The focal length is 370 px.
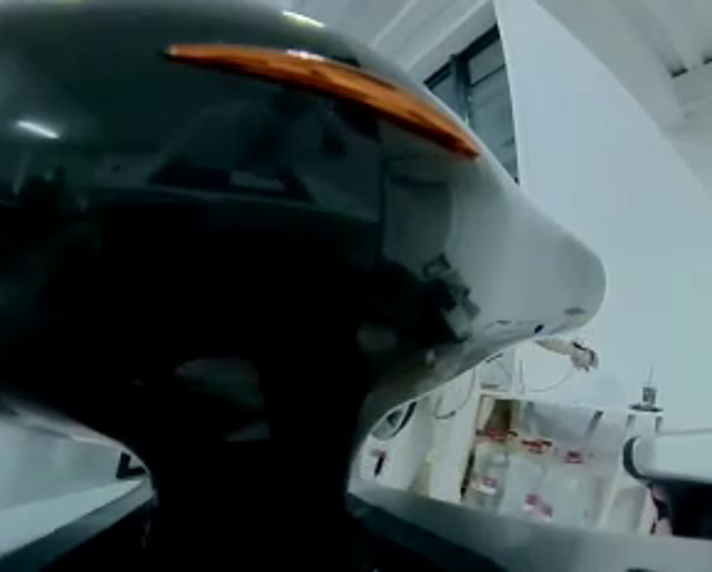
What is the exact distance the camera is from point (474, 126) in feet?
13.936

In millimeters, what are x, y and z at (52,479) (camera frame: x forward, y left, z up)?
(1212, 1354, -938)

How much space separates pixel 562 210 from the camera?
270.1 centimetres

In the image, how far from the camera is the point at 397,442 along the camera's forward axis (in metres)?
2.403

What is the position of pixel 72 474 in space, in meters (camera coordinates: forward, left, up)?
(1.313, 1.314, -0.947)

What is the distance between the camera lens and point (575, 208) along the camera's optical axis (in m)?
2.615

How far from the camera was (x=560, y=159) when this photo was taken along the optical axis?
2.773m

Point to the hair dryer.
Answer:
(141, 250)

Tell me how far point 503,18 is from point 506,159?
1424 mm

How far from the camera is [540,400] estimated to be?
2.271 meters

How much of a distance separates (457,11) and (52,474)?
18.439 ft

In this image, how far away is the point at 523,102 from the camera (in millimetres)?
3125

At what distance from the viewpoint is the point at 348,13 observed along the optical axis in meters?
4.413
